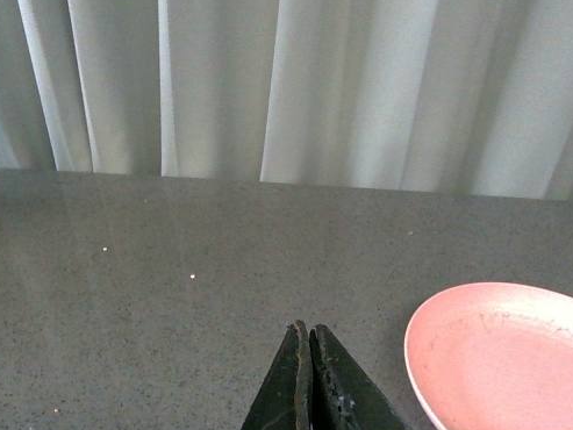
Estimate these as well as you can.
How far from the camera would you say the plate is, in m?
0.379
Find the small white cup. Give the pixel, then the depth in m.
not found
